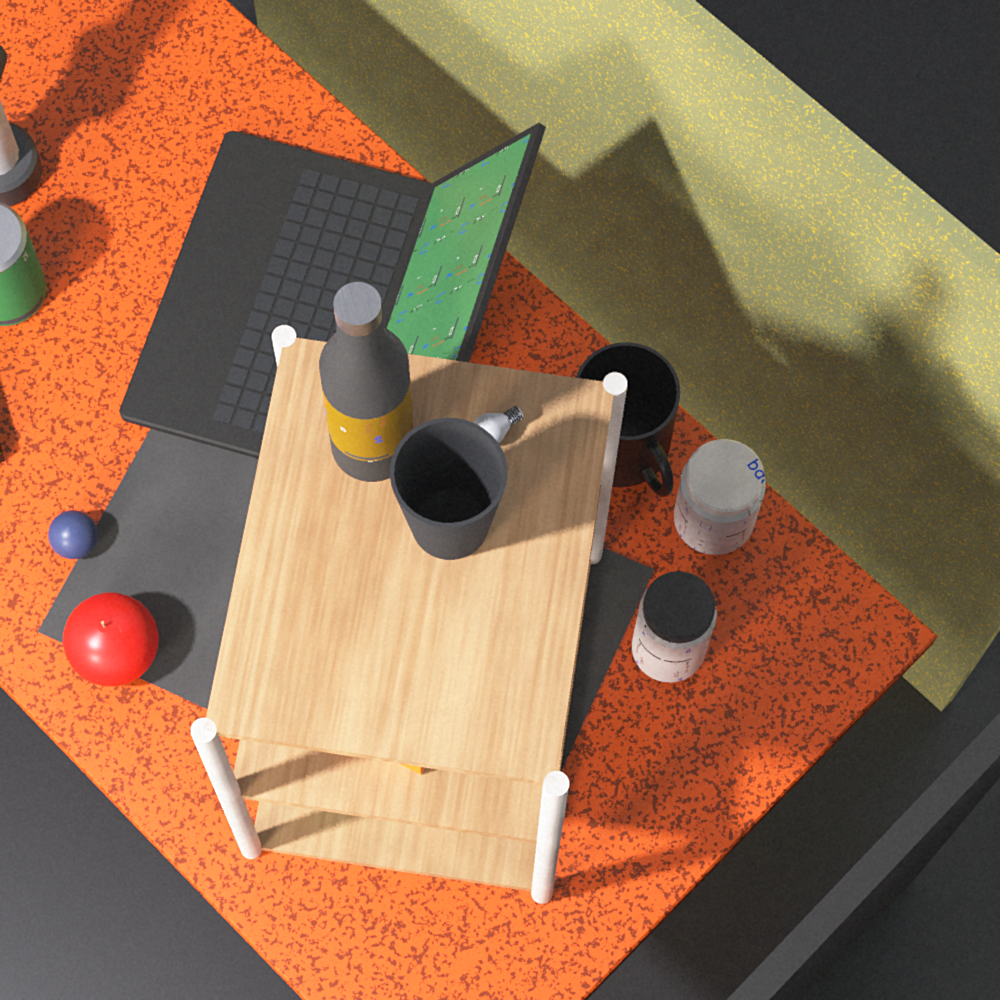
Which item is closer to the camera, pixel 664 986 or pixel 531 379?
pixel 531 379

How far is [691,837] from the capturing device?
6.467 ft

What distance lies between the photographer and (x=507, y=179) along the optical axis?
202.2 centimetres

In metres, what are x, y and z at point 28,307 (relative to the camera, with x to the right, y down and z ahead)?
(-0.424, -0.173, 2.116)

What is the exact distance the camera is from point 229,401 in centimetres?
209.3

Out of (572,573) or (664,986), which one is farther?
(664,986)

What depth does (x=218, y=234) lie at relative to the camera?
215.4 cm

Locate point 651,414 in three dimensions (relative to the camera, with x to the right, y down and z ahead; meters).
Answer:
(0.135, -0.076, 2.104)

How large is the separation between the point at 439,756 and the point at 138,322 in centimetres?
68.6

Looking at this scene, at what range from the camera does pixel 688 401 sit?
2607mm

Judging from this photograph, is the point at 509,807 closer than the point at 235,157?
Yes

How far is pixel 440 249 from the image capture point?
2084mm

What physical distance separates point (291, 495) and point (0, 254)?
503 millimetres

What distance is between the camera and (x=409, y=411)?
161.7 cm

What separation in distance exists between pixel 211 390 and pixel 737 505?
1.593 feet

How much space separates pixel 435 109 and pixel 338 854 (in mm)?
945

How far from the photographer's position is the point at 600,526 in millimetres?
1968

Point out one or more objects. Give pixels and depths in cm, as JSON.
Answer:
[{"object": "bottle", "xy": [364, 386], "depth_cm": 154.0}, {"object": "jar", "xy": [719, 497], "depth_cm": 196.6}]
